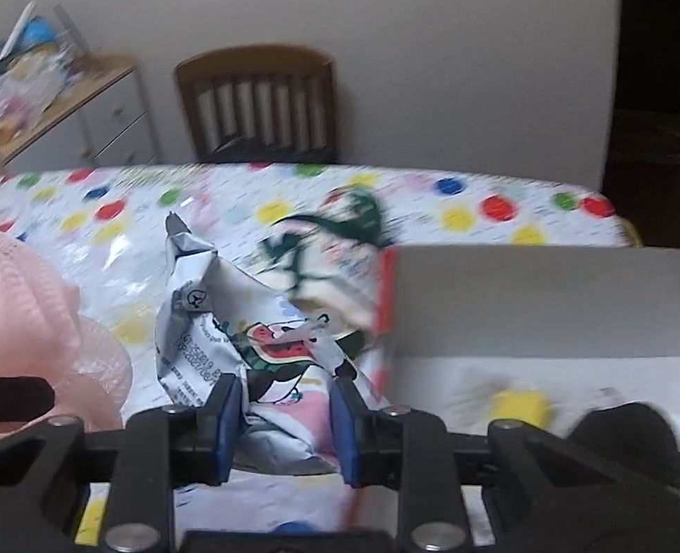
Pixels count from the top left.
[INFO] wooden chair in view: Y
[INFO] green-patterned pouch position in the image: (334, 237)
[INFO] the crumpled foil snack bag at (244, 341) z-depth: 157 mm
